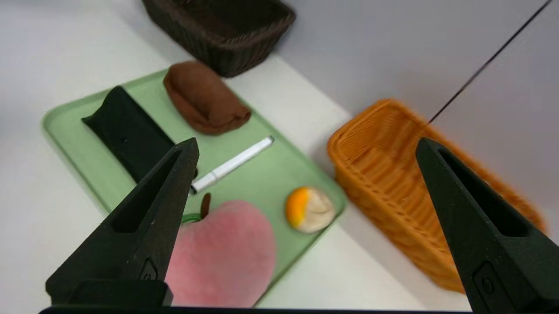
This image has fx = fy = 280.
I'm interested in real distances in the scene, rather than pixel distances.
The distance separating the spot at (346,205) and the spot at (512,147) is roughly 0.241 metres.
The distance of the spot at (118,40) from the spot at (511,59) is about 0.610 metres.
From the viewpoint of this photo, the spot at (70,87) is 0.429 metres away.
